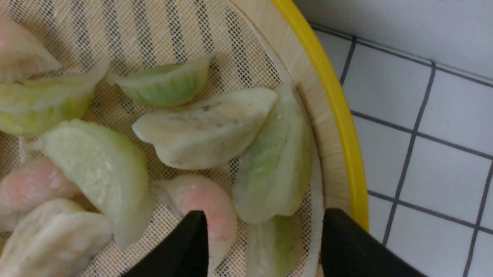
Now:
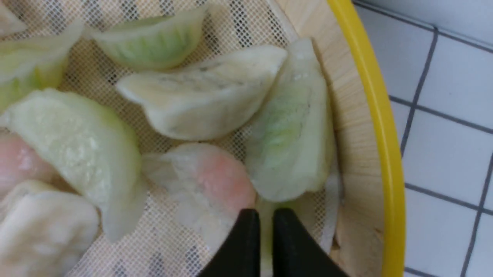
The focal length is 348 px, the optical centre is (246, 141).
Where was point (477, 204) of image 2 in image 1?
[473, 222]
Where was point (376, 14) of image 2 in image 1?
[379, 52]
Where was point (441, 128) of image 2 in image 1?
[440, 153]
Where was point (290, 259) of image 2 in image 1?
on the gripper
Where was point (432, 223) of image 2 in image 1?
[433, 240]
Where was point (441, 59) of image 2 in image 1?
[439, 91]
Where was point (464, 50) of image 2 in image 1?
[461, 82]
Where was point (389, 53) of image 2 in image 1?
[391, 86]
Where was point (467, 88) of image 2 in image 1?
[464, 117]
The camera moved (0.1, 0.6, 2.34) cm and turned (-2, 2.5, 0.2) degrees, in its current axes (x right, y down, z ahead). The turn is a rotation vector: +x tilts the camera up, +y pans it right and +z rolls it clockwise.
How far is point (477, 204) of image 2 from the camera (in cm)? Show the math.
In image 1: (473, 222)
Lens distortion: small
With the camera's turn undone = (473, 222) rotated by (2, -2.5, -0.2) degrees = (451, 207)
Shift in x = 451 − 477 = -26 px
Pixels from centre = 451 − 246 = 205 px
Depth = (focal length × move right − pixels from centre × move ahead) / shift = (348 × 0.1 − 205 × 2.34) / (-26) = (34.8 − 479.7) / (-26) = -444.9 / (-26) = 17.1 cm
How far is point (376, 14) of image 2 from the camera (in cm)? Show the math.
In image 1: (379, 52)
Lens distortion: small
With the camera's turn undone = (379, 52) rotated by (2, -2.5, -0.2) degrees = (363, 40)
Shift in y = 40 − 14 = 26 px
Pixels from centre = 40 − 141 = -101 px
Depth = (focal length × move down − pixels from centre × move ahead) / shift = (348 × 0.6 − (-101) × 2.34) / 26 = (208.8 − (-236.34)) / 26 = 445.14 / 26 = 17.1 cm
